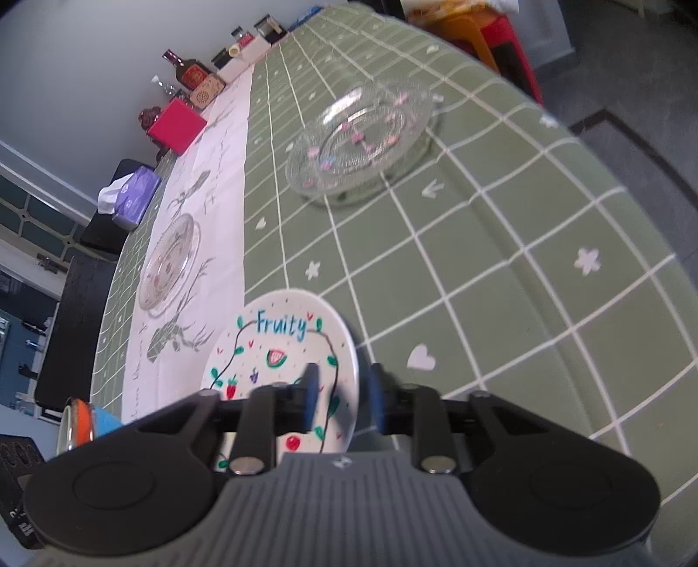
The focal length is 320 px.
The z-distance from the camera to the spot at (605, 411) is 9.8 centimetres.
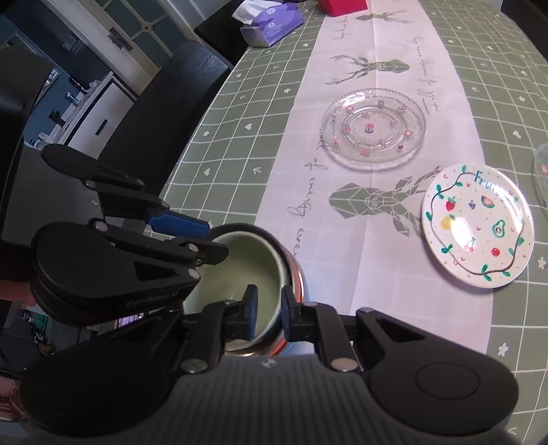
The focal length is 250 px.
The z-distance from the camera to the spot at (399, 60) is 36.0 centimetres.
